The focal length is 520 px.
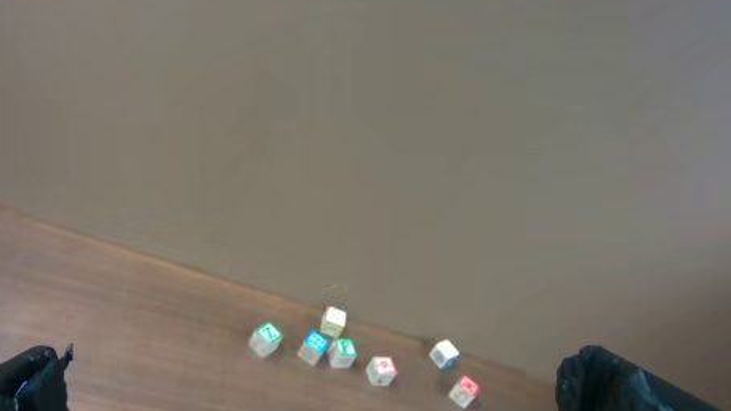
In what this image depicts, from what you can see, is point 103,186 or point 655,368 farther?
point 655,368

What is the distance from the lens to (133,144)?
0.66m

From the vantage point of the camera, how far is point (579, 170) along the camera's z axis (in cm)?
71.5

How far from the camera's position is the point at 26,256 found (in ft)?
2.17

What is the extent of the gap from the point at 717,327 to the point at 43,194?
3.503 feet

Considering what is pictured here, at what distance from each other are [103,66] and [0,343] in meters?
0.34

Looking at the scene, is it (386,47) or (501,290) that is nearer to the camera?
(386,47)

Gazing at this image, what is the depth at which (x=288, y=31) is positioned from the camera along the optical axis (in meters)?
0.59

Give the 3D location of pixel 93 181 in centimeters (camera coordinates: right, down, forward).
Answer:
(-37.7, -3.3, 68.9)

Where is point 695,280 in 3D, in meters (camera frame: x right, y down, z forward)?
(0.503, 0.115, 0.836)

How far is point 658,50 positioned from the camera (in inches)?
24.76

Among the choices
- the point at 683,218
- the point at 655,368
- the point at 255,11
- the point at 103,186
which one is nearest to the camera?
the point at 255,11

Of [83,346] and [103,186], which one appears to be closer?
[83,346]

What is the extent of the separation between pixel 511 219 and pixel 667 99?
243 mm

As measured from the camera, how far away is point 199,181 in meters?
0.70

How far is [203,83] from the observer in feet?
2.04

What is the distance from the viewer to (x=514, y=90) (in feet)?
2.12

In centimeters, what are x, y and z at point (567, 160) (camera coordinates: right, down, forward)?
(26.4, -6.0, 70.6)

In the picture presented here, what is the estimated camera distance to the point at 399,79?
24.83 inches

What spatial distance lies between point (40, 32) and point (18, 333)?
0.35m

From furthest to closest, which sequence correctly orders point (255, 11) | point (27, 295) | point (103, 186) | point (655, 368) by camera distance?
1. point (655, 368)
2. point (103, 186)
3. point (27, 295)
4. point (255, 11)

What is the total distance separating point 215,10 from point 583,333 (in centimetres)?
75.3

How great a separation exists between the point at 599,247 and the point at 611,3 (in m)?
0.35
